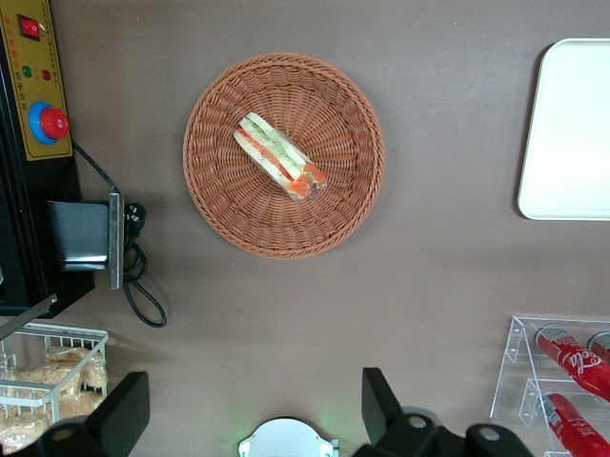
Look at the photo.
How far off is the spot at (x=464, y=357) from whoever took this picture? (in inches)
26.1 inches from the camera.
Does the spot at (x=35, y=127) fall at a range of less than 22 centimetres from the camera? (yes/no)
no
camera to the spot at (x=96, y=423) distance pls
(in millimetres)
110 millimetres.
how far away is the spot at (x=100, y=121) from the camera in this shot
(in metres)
The spot at (x=100, y=121) sits about 0.577 metres away.
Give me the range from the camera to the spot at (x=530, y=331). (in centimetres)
About 64.6 centimetres from the camera.
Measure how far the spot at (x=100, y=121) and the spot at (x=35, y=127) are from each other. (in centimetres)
It comes to 10.3 centimetres.
